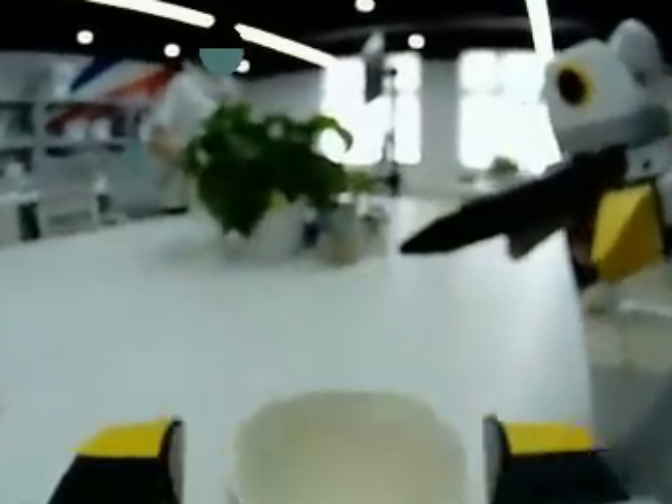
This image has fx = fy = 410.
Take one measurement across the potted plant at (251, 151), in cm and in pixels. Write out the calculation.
True span ≈ 27.1 cm
Edges: (212, 117), (318, 210)
Span in the image = √((318 − 212)² + (210 − 117)²) = 141 px
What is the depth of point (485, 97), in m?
4.932
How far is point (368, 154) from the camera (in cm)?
575.5
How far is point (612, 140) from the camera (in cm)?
19.4
